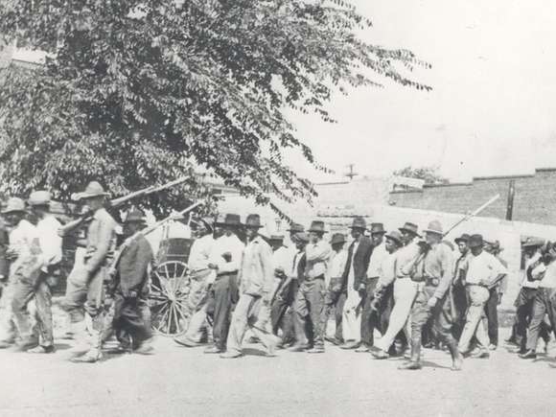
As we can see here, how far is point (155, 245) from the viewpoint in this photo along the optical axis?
20549 millimetres

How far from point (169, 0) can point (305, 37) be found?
236 centimetres

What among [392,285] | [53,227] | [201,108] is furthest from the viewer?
[201,108]

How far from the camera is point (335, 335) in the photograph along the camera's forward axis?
35.9ft

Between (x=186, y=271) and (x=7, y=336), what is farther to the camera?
(x=186, y=271)

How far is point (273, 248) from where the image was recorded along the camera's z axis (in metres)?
10.9

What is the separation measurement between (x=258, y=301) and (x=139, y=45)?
467cm

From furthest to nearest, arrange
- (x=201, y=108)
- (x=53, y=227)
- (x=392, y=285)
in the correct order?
(x=201, y=108), (x=392, y=285), (x=53, y=227)

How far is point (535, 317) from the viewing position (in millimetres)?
10594

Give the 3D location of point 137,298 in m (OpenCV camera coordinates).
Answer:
(-1.63, 1.04, 8.46)

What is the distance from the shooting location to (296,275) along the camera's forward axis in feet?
34.0

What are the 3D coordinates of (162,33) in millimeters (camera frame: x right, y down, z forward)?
(-1831, -2785, 11569)

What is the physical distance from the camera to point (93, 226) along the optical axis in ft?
26.3

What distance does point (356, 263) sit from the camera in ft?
35.8

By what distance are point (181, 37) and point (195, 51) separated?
0.31m

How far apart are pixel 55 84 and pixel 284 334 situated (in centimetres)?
508

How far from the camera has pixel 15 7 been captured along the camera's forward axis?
11.2 metres

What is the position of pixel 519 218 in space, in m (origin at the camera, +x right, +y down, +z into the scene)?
(12.99, 0.52, 38.50)

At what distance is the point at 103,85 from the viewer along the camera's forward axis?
35.9 feet

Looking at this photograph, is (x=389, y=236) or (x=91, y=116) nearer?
(x=389, y=236)

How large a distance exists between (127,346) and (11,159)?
4.41 metres

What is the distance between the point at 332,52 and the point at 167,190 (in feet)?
12.1
